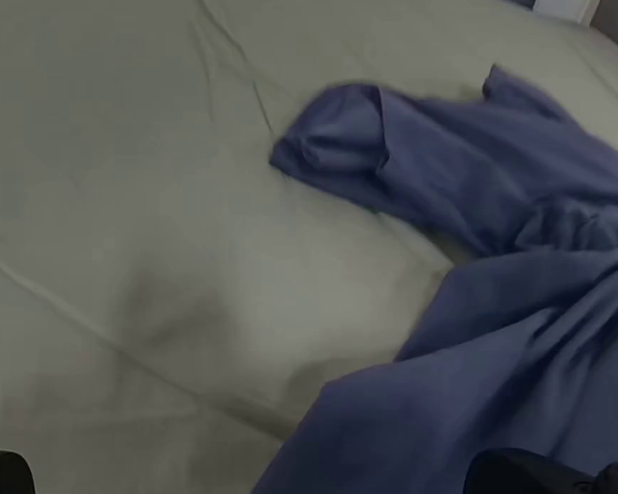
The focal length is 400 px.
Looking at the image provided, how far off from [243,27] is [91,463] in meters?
0.38

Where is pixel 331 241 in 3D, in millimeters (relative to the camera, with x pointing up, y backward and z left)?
(3, -203, -11)

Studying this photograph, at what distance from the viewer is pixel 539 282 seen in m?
0.18

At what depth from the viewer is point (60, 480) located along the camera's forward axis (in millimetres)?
108

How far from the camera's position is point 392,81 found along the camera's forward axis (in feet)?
1.09

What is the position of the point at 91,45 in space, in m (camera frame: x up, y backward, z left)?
(0.187, -0.298, 0.190)

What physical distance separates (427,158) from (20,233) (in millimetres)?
221

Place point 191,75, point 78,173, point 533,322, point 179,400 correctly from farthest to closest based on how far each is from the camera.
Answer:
1. point 191,75
2. point 78,173
3. point 533,322
4. point 179,400

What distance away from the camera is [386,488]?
0.371ft

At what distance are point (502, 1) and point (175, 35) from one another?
889 millimetres

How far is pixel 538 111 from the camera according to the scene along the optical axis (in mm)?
279

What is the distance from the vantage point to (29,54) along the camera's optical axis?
0.28 metres

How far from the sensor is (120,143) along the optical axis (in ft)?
0.72

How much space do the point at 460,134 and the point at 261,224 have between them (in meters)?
0.14

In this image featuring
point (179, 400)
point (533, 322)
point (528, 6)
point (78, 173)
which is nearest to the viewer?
point (179, 400)

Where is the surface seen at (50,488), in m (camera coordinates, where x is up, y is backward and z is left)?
(-0.087, -0.105, 0.089)

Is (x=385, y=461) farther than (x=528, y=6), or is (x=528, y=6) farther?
(x=528, y=6)

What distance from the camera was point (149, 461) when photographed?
0.400 ft

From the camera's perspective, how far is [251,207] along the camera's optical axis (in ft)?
0.68

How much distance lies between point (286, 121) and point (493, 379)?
0.20 m

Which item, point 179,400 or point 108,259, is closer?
point 179,400

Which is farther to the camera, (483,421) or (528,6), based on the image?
(528,6)

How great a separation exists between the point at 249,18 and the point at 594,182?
0.35m
